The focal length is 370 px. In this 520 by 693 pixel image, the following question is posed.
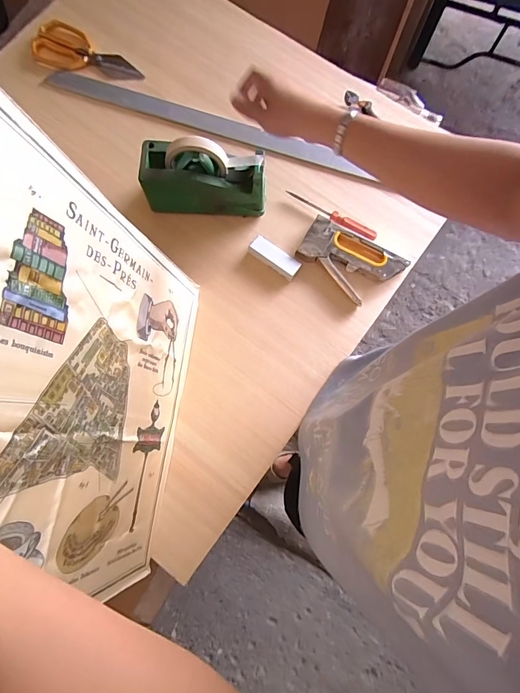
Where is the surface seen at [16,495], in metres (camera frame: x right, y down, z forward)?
(-0.209, 0.127, 0.314)

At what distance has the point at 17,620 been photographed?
0.549 feet

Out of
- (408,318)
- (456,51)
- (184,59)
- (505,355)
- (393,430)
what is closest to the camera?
(505,355)

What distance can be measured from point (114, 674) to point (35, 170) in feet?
1.153

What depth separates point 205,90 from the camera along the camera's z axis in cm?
71.8

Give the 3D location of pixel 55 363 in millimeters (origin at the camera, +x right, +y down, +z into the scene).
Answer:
(-190, 15, 342)

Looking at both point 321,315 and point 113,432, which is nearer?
point 113,432

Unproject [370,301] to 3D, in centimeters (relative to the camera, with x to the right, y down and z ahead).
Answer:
(18.6, -7.8, 64.0)

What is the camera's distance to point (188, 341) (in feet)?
2.012

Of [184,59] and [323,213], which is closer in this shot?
[323,213]

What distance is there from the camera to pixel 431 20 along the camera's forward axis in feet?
4.968

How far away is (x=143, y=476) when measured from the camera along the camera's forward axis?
0.519 metres

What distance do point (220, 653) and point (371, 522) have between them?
3.854ft

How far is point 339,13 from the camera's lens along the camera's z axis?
4.087 feet

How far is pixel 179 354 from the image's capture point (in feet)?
1.907

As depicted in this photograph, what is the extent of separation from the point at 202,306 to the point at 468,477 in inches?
18.35

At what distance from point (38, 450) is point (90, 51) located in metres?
0.795

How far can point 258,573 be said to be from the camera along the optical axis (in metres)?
1.305

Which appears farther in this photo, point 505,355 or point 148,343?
point 148,343

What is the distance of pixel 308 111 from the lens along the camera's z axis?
453mm

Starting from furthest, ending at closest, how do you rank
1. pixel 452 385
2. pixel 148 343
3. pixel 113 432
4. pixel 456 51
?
pixel 456 51
pixel 148 343
pixel 113 432
pixel 452 385

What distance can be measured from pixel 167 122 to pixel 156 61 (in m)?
0.142

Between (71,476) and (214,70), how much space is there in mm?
777
